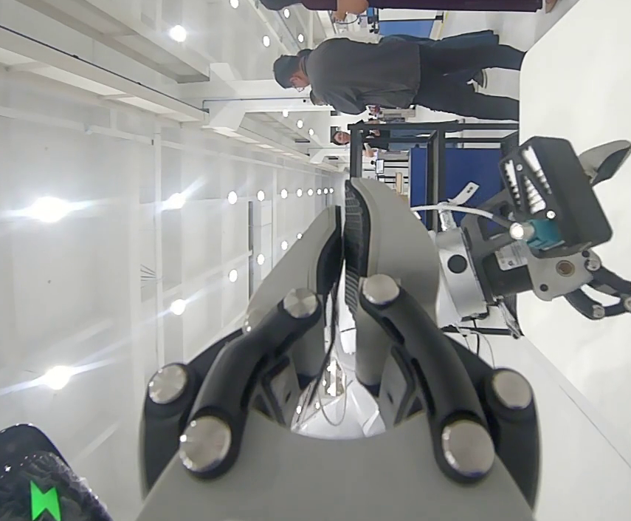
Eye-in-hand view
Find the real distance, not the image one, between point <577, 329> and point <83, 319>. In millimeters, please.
3669 millimeters
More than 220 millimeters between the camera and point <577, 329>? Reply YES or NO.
YES.
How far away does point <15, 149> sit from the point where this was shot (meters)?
2.539 meters from the camera.
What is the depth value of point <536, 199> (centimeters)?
Depth: 19.6 centimeters.
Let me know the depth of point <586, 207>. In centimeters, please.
Close to 18.2 centimeters.
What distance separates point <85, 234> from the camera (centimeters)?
That's 314.6 centimeters.
